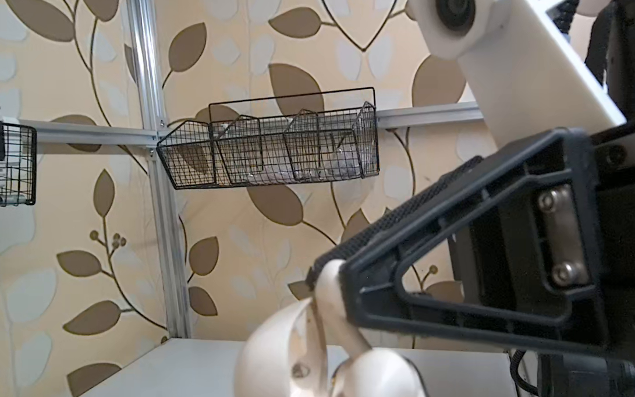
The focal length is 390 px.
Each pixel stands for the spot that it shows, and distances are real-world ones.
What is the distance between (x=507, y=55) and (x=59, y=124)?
0.75 metres

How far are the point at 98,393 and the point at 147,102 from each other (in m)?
0.53

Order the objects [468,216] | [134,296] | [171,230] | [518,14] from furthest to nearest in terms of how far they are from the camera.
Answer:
[171,230] > [134,296] > [518,14] > [468,216]

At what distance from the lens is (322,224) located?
808mm

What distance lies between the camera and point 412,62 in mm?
706

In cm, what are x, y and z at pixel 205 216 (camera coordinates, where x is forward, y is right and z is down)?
(91.3, -23.6, 3.9)

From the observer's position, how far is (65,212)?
73.7cm

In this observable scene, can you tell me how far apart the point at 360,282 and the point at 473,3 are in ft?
0.38

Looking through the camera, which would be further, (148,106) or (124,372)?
(148,106)

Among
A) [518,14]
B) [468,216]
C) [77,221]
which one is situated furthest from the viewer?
[77,221]

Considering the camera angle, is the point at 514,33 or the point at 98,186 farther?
the point at 98,186

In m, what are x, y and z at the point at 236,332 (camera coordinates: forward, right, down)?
(0.908, -0.172, 0.283)

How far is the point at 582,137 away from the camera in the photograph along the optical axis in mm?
127

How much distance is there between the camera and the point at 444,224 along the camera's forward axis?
11.5cm

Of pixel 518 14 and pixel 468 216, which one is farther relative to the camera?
pixel 518 14

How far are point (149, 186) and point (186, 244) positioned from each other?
141mm

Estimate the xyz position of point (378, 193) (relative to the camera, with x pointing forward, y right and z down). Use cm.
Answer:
(75.5, 12.5, -0.8)

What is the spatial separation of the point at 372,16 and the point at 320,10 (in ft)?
0.34

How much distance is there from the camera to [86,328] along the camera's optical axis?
2.480 feet

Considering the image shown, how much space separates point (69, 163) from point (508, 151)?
787 mm

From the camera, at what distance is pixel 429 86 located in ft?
2.29

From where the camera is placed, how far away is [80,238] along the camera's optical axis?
0.76 meters

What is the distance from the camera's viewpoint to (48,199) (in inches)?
28.14
